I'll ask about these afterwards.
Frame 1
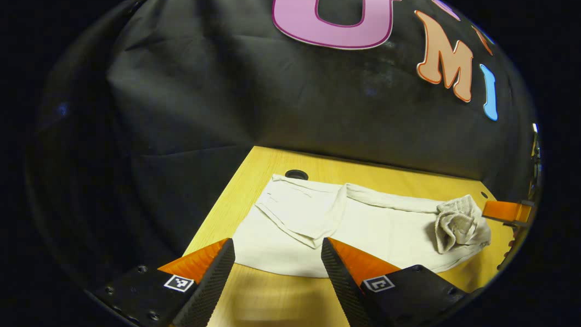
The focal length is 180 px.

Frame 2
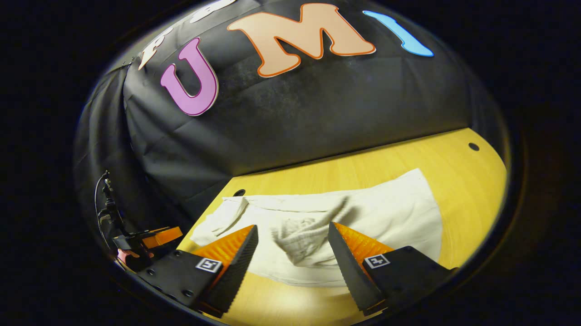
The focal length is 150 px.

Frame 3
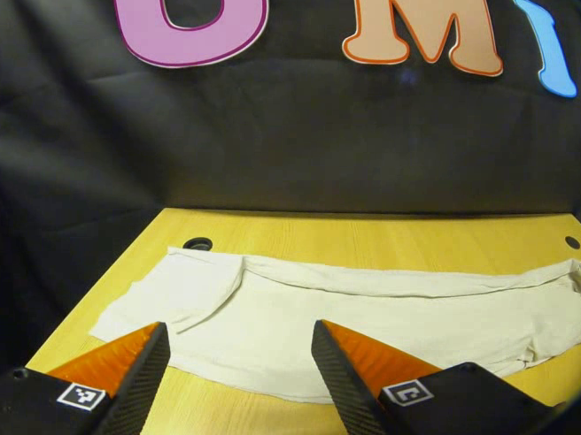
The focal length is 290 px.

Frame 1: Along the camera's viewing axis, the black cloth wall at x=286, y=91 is 41.6 cm out.
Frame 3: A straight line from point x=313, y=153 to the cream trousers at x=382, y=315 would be 32.3 cm long.
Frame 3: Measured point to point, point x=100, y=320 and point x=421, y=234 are 59.4 cm apart.
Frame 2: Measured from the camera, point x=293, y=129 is 44.4 cm away.
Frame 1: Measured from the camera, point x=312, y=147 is 52.0 cm away.
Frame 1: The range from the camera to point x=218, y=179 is 55.0 cm.
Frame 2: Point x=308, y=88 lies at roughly 35.1 cm from the camera.
